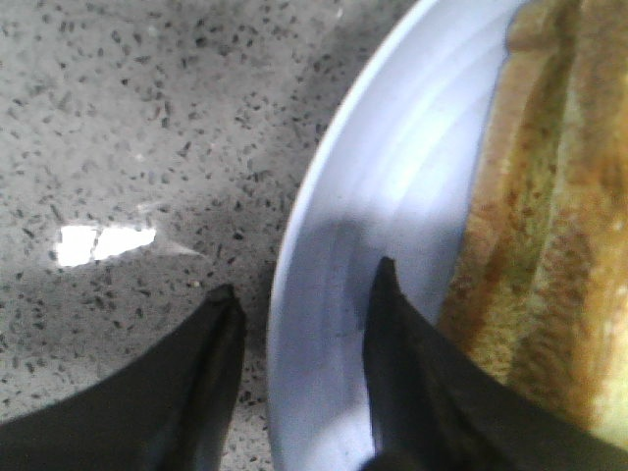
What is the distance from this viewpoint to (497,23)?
0.115 metres

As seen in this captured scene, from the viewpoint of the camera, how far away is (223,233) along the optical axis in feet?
0.418

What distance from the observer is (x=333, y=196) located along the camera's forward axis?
10.9 cm

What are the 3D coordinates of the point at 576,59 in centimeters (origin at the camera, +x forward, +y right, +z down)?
(10.6, 5.7, -3.4)

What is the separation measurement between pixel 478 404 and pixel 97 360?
0.321 ft

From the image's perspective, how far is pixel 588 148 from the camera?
0.308 ft

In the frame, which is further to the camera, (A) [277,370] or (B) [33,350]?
(B) [33,350]

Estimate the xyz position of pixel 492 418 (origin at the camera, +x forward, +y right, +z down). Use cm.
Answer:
(7.0, 2.5, 2.9)

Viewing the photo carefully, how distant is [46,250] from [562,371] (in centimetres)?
11.7

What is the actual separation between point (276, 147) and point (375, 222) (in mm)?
33

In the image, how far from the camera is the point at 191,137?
0.123 m

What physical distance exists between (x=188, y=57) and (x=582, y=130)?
9.1cm

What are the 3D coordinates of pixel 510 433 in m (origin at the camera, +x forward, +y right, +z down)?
(0.066, 0.027, 0.030)

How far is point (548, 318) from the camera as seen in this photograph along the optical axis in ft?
0.291

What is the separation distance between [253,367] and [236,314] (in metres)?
0.029

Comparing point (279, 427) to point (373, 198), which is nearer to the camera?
point (279, 427)

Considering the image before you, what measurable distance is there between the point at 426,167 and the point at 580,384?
6.4 cm

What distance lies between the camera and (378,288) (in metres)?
0.120

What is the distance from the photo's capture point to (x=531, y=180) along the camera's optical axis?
0.372 feet

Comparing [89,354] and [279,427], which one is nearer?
[279,427]

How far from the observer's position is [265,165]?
0.127 metres
